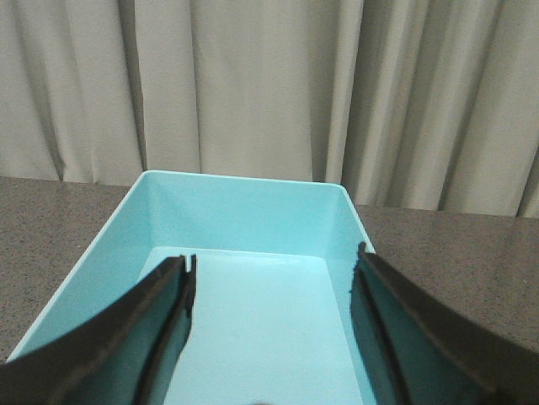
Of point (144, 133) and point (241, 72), point (144, 133) is lower.
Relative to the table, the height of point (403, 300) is 23.6 cm.
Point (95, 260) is 9.3 cm above the table.
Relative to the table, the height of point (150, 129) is 10.4 cm.
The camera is 29.0 cm above the table.
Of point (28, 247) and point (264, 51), point (264, 51) is higher.
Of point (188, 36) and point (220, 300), point (220, 300) is lower.
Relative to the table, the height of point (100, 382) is 23.2 cm.
